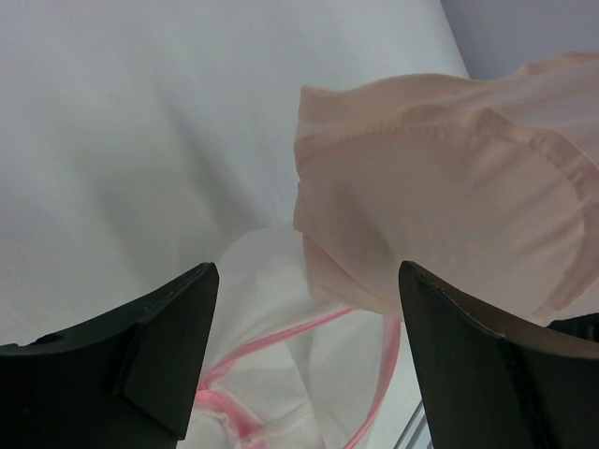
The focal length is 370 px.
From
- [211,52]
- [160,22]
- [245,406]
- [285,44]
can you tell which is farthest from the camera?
[285,44]

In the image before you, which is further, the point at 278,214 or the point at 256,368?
the point at 278,214

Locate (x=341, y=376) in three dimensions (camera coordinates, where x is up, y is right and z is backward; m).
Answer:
(-0.143, 0.035, -0.345)

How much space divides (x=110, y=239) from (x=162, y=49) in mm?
152

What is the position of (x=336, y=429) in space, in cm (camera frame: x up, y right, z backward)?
(-19.0, 3.0, -33.6)

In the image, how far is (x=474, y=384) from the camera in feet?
0.266

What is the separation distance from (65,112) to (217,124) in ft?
0.351

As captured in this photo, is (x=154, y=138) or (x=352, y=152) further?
(x=154, y=138)

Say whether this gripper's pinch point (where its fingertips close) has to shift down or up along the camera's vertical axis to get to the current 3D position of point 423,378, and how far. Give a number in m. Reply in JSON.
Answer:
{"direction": "down", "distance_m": 0.031}

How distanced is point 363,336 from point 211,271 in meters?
0.265

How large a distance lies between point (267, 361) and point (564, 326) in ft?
1.170

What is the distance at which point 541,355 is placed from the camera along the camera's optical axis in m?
0.058

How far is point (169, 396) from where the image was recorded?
10.0 centimetres

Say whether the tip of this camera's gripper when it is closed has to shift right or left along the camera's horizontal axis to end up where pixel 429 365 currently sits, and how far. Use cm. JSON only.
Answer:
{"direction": "right", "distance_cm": 3.8}

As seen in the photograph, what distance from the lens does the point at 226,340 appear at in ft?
0.794

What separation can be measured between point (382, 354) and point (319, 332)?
0.104 meters

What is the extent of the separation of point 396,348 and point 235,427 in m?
0.204

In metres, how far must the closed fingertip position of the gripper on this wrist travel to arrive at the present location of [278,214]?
0.180

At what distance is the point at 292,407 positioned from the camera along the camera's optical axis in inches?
10.20

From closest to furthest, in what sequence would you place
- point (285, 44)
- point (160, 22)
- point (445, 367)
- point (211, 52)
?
1. point (445, 367)
2. point (160, 22)
3. point (211, 52)
4. point (285, 44)

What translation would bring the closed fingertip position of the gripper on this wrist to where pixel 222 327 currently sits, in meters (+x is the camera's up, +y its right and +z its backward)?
(-0.050, -0.056, -0.097)

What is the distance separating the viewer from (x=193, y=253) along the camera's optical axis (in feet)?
0.893

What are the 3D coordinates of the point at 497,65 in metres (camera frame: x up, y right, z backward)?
(0.269, 0.327, -0.612)

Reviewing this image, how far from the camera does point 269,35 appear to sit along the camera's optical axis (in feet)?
1.138

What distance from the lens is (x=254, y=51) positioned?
1.094ft

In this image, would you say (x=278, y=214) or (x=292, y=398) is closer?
(x=292, y=398)

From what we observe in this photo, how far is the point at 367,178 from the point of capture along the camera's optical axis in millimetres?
164
